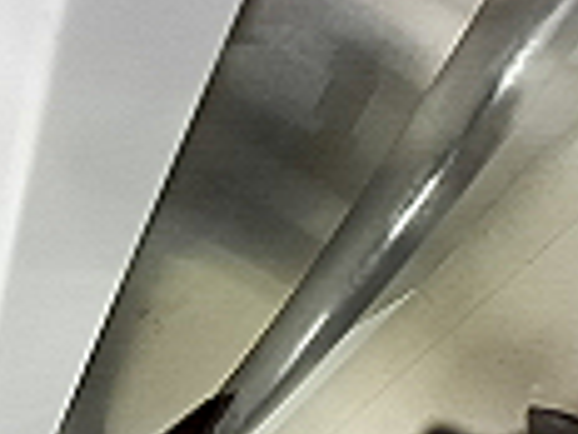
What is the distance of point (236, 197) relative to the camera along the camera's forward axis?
0.203 meters

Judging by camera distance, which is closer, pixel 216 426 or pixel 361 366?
pixel 216 426

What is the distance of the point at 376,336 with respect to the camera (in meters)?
1.059

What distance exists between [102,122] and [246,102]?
0.177 ft

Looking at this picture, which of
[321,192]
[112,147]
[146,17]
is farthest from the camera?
[321,192]

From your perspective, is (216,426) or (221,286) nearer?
(216,426)

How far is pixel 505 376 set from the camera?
0.868 metres

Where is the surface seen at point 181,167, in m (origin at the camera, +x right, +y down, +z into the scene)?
(-0.038, -0.018, 0.164)

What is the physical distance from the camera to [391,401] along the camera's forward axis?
1.055 m

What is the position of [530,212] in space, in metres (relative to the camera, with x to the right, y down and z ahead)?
(0.442, -0.009, 0.802)

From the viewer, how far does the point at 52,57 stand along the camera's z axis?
4.07 inches

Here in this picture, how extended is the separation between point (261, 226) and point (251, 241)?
12 millimetres

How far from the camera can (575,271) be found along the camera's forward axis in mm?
767

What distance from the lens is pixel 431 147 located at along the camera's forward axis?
16.0cm

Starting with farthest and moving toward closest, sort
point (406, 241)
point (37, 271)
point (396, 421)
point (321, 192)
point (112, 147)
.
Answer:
point (396, 421) → point (321, 192) → point (406, 241) → point (37, 271) → point (112, 147)

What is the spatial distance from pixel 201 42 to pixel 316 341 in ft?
0.478

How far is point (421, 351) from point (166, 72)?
980 mm

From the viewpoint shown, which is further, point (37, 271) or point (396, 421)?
point (396, 421)

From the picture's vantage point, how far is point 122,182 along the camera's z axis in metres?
0.147

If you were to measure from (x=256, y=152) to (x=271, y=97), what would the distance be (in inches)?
1.09

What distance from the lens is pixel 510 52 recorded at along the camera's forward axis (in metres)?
0.144

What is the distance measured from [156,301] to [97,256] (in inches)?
2.52

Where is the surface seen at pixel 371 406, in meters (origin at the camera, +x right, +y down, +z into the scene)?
(0.203, 0.467, 1.095)
